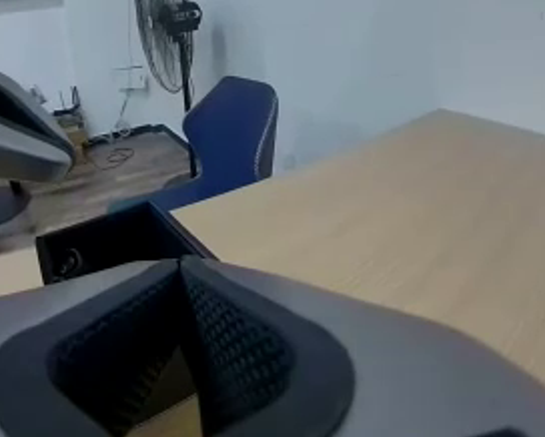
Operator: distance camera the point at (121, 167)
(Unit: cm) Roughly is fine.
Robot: 204 centimeters
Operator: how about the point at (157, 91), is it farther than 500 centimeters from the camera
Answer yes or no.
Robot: No
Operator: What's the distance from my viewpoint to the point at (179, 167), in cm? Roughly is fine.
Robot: 209 centimeters
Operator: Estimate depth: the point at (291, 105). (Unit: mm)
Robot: 1202 millimeters
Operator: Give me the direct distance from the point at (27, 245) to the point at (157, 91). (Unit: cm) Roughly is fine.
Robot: 172 centimeters
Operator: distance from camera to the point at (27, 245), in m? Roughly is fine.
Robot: 1.28 meters
